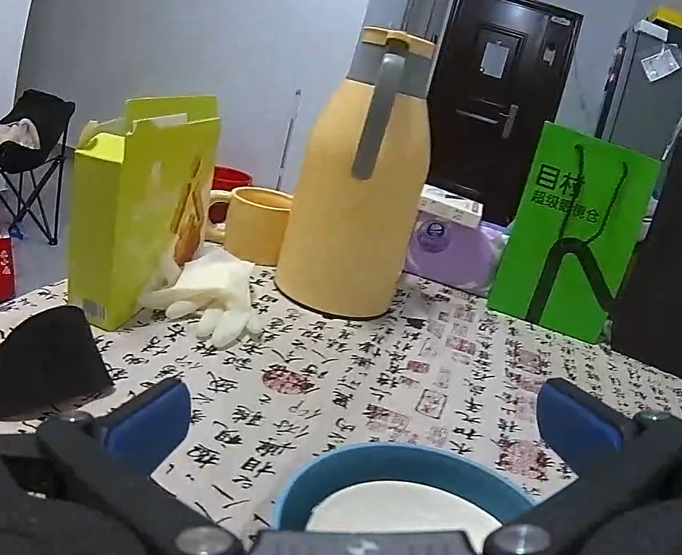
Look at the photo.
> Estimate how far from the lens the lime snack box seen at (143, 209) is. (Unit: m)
0.464 meters
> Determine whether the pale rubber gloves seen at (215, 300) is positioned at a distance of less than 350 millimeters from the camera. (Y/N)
N
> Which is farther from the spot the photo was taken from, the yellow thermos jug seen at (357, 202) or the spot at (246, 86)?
the spot at (246, 86)
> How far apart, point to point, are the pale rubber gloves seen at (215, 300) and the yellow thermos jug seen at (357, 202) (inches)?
7.1 inches
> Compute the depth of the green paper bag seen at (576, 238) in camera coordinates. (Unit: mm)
712 millimeters
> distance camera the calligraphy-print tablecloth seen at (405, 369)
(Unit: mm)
549 millimeters
